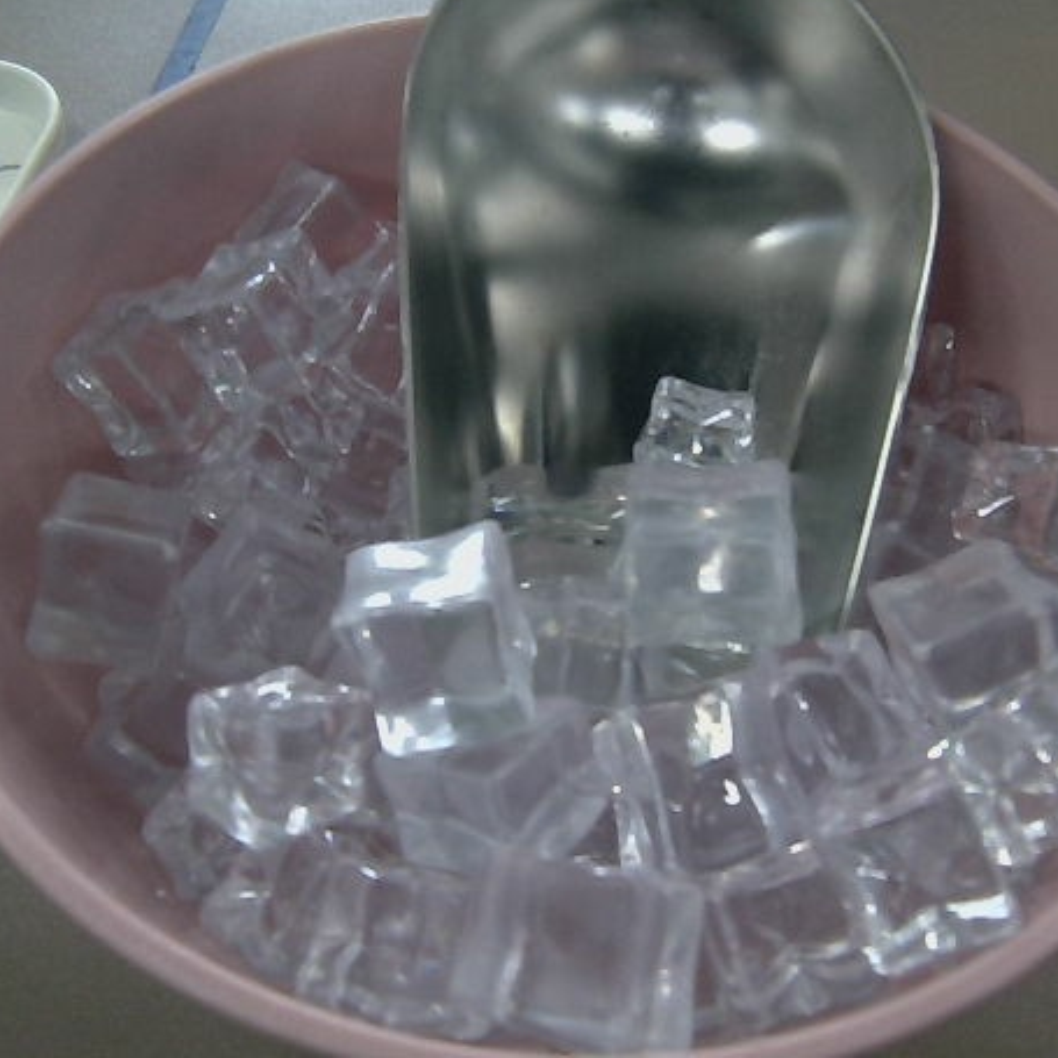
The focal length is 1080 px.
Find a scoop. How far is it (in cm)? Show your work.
Location: (670, 173)
Endpoints: (402, 215), (921, 306)
Apparent span = √((921 - 402)² + (306 - 215)²) = 527 px
True span ≈ 9.6 cm
Distance = focal length · true span / apparent span = 1080 · 9.6 / 527 = 19.7 cm
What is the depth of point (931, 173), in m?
0.204
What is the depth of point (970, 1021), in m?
0.205
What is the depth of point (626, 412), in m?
0.199
